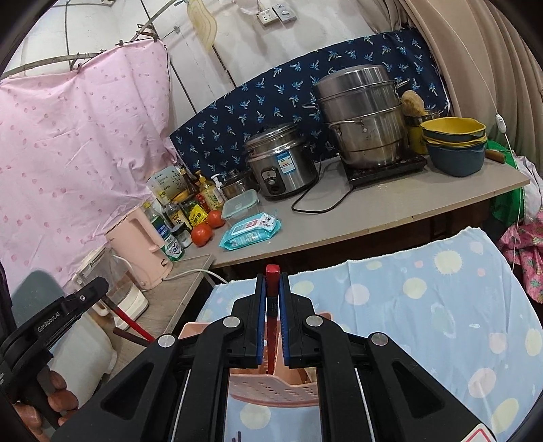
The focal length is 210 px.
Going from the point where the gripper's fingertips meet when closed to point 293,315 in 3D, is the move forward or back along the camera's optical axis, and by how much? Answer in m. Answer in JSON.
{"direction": "back", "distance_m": 0.045}

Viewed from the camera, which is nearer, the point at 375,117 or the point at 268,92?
the point at 375,117

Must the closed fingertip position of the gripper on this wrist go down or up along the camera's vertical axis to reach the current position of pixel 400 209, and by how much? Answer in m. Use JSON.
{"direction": "up", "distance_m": 0.083}

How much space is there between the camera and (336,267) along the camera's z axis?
431 mm

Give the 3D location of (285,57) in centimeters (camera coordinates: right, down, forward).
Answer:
(6.3, -85.4, 79.6)

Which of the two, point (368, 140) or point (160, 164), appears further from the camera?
point (160, 164)

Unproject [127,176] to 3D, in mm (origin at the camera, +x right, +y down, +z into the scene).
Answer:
(-679, -241, 788)

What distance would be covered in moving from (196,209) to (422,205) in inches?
34.62

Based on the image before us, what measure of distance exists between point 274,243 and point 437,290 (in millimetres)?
420

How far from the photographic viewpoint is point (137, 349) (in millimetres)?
366

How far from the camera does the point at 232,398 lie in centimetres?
25.3

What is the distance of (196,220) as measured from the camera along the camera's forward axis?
0.92 metres

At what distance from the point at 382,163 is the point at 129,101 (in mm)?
1152

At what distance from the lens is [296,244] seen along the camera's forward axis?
52.5 cm

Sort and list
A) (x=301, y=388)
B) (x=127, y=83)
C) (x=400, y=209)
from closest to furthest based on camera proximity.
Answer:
(x=301, y=388) → (x=400, y=209) → (x=127, y=83)

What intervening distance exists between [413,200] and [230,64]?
1.07m

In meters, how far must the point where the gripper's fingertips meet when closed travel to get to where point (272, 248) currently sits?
0.43

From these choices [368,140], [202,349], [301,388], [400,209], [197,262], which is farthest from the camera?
[197,262]

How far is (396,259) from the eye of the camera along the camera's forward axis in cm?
36.8

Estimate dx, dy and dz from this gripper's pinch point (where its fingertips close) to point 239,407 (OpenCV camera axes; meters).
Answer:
(-0.054, 0.241, 0.107)

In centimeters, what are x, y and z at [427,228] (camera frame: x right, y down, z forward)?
(48.3, -0.1, 53.0)

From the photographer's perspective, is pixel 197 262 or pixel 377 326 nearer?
pixel 377 326

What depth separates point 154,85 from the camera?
0.83 meters

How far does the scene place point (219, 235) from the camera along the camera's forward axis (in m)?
0.78

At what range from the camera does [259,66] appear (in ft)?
2.76

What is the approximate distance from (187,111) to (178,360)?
1.32 m

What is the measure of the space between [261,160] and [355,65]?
2.069 feet
